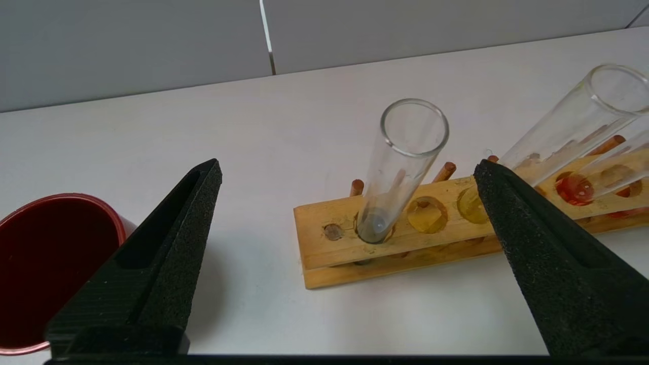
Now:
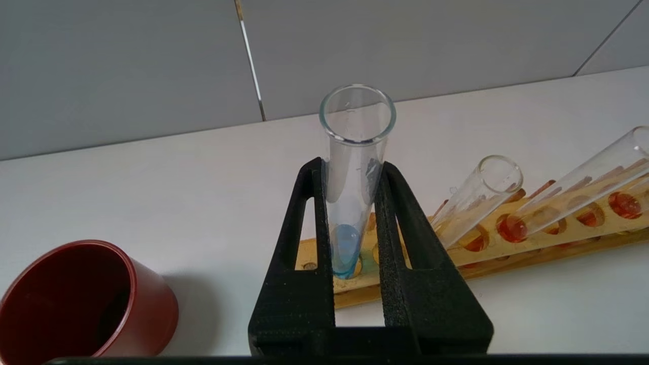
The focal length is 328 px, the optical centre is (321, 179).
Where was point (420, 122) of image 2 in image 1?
[449, 78]
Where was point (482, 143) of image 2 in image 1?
[520, 102]
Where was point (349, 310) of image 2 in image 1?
[371, 282]
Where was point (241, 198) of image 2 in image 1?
[248, 158]
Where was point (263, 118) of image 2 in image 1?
[274, 72]
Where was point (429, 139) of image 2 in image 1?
[460, 96]
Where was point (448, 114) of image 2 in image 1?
[481, 70]
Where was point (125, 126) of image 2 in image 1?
[118, 76]
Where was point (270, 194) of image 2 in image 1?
[281, 153]
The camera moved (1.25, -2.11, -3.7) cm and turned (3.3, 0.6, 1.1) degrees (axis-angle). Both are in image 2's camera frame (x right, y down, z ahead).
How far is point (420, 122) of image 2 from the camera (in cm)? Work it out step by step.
In image 1: (449, 78)
Lens distortion: small
Corrected for the turn = (449, 78) rotated by (-3.3, -0.6, -1.1) degrees = (441, 96)
Disparity in y = 96 − 122 = -26 px
Pixels from centre = 96 − 179 = -83 px
Depth = (focal length × move down − pixels from centre × move ahead) / disparity = (328 × (-2.11) − (-83) × (-3.7)) / (-26) = (-692.08 − 307.1) / (-26) = -999.18 / (-26) = 38.4 cm
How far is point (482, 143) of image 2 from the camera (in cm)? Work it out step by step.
In image 1: (520, 102)
Lens distortion: small
Corrected for the turn = (520, 102) rotated by (-3.3, -0.6, -1.1) degrees = (512, 118)
Disparity in x = 512 − 482 = 30 px
Pixels from centre = 512 − 321 = 191 px
Depth = (focal length × move right − pixels from centre × move ahead) / disparity = (328 × 1.25 − 191 × (-3.7)) / 30 = (410 − (-706.7)) / 30 = 1116.7 / 30 = 37.2 cm
